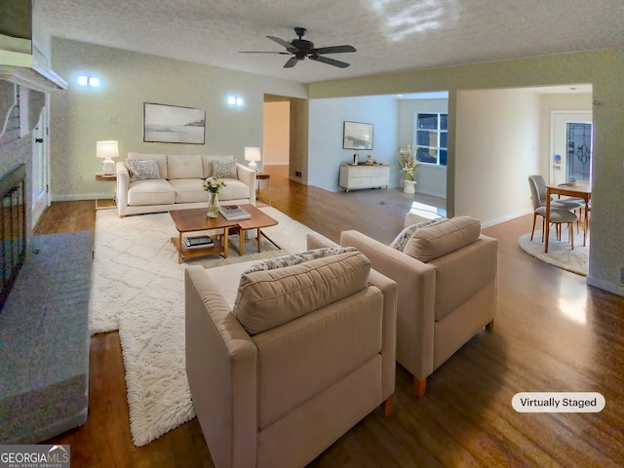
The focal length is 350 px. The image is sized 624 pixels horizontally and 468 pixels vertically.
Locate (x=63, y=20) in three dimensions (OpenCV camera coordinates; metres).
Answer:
(-3.14, -2.70, 4.41)

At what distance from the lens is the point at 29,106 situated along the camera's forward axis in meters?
3.02

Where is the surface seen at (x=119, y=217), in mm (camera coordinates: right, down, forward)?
(-2869, -240, 5188)

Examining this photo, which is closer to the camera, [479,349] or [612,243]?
[479,349]

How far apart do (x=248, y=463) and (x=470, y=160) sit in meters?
5.34

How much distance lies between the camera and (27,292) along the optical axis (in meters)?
2.31

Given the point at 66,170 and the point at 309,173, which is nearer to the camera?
the point at 66,170

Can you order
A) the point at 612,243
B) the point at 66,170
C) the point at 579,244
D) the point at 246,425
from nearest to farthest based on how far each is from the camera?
the point at 246,425 < the point at 612,243 < the point at 579,244 < the point at 66,170

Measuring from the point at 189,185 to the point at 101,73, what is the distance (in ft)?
8.13

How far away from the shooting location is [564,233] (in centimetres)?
535

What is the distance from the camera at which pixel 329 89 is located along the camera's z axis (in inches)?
301

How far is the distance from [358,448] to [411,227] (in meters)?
1.28

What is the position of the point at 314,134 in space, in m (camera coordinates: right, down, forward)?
(0.06, -2.55, 8.89)

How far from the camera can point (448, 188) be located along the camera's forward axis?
5352 mm

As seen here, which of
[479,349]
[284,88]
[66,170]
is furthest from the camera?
[284,88]

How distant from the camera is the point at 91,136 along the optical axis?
19.7 ft

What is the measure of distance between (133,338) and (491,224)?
5.76m

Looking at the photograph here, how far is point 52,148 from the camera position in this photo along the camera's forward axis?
18.7ft

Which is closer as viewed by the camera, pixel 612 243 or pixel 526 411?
pixel 526 411

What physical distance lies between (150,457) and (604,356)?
279 centimetres

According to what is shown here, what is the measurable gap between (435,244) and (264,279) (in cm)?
110

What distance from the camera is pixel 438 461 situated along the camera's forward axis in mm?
1537

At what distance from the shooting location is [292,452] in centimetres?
137
